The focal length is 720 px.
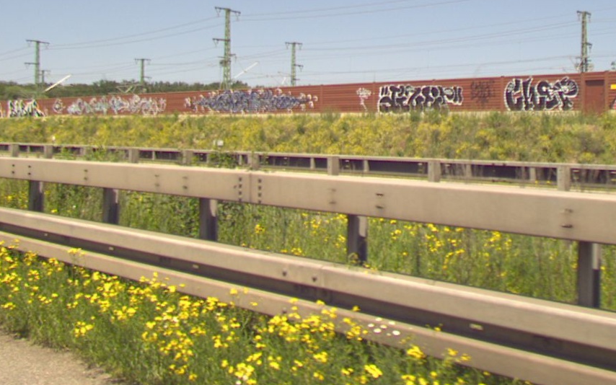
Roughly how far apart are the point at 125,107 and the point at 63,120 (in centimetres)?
958

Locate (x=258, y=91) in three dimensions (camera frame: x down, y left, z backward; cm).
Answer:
(-781, 387, -5672)

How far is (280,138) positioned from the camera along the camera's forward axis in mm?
48769

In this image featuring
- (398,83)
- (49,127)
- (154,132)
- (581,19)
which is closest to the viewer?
(398,83)

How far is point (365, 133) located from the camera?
43.8m

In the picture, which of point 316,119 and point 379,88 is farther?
point 316,119

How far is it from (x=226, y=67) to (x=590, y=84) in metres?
44.5

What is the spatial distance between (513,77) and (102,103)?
46.9m

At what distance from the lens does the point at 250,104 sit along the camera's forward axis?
5744 centimetres

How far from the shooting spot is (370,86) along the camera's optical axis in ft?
159

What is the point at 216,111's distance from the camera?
60.7 m

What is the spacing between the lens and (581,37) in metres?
71.2

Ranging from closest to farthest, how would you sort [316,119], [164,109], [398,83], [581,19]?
[398,83] → [316,119] → [164,109] → [581,19]

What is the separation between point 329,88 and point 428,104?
888 centimetres

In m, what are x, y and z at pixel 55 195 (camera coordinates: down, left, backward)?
(0.00, 2.89, -8.59)

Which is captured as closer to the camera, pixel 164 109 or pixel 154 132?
pixel 154 132

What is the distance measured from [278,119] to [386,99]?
9.13m

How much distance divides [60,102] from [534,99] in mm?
57030

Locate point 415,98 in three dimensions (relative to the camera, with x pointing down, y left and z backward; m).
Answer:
(-5.89, -6.90, -45.69)

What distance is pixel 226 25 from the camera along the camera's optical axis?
74063 millimetres

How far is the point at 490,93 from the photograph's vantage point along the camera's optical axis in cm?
4152

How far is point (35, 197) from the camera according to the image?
31.1 ft

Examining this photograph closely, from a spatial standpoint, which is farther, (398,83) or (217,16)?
(217,16)
